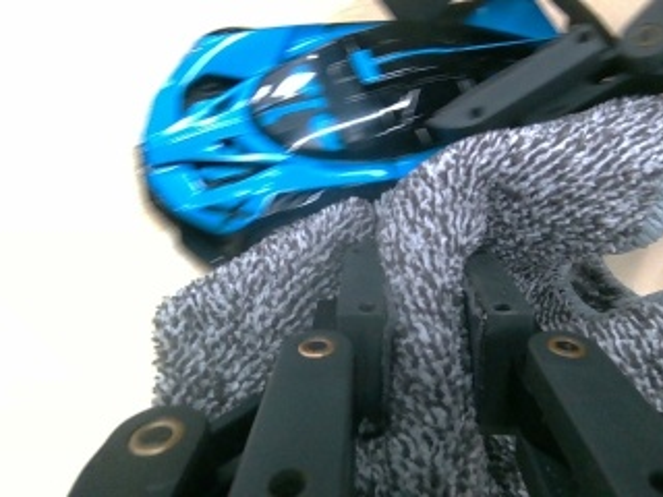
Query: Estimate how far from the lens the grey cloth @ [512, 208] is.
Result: 8 centimetres.
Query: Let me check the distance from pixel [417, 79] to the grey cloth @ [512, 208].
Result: 6 centimetres.
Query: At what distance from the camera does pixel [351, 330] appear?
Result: 7 centimetres.
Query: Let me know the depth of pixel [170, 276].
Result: 13 centimetres.
